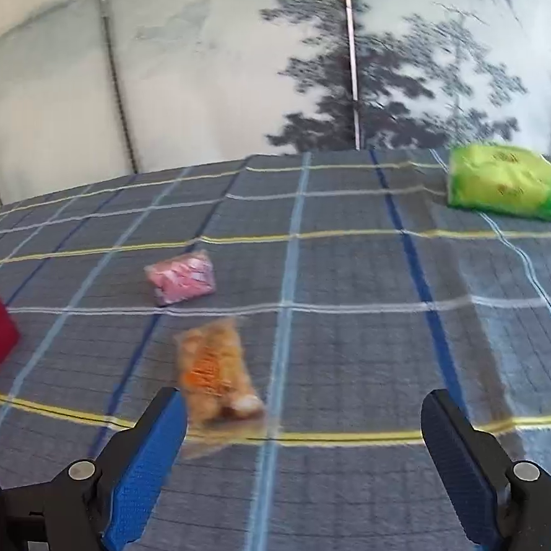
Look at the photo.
After rotating the image 360 degrees, does the pink snack at pixel (180, 278) appear to the left of the green pack at pixel (505, 182)?
a. yes
b. no
=> a
If the green pack at pixel (505, 182) were pulled directly toward the pink snack at pixel (180, 278), would it move to the left or right in the image?
a. left
b. right
=> a
If I push the checked cloth at pixel (363, 491) from its right side, will it move away from the centre or toward the centre of the photo?
a. away from the centre
b. toward the centre
=> b
Which would need a bigger patch of clear table to be put down, the green pack at pixel (505, 182) or the pink snack at pixel (180, 278)?
a. the pink snack
b. the green pack
=> b
Compared with the spot now at the image centre, does the checked cloth at pixel (363, 491) slip out of the picture later or earlier when the camera turns right?
a. earlier
b. later
=> b
